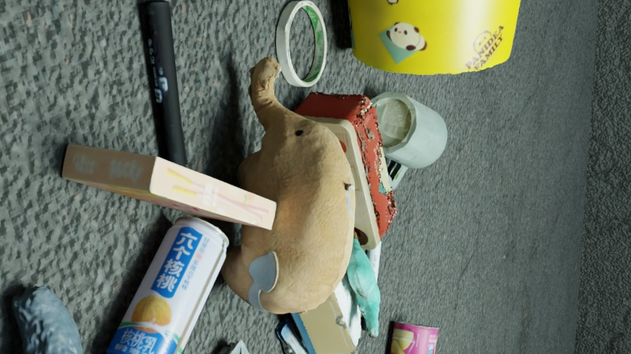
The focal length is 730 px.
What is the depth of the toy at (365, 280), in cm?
80.4
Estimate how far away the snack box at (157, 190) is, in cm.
55.7
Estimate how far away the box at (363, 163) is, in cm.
79.8
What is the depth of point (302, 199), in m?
0.61
